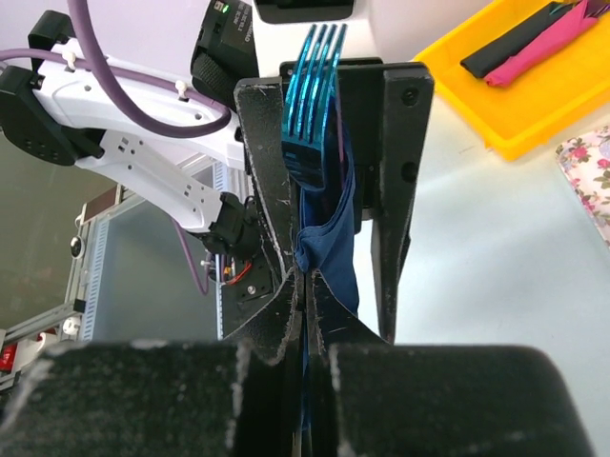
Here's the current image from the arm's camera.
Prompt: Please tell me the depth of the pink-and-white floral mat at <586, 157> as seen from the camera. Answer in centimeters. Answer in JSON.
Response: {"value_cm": 48.7}

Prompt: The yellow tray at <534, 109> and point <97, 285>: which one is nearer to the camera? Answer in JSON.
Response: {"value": "yellow tray at <534, 109>"}

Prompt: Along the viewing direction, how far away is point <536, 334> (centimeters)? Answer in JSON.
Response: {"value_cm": 43.4}

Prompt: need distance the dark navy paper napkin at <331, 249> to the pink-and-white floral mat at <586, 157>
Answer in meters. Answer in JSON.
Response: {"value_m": 0.503}

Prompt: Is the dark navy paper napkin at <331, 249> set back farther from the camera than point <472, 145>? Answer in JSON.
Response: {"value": false}

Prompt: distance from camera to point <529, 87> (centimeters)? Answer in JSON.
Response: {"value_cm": 56.7}

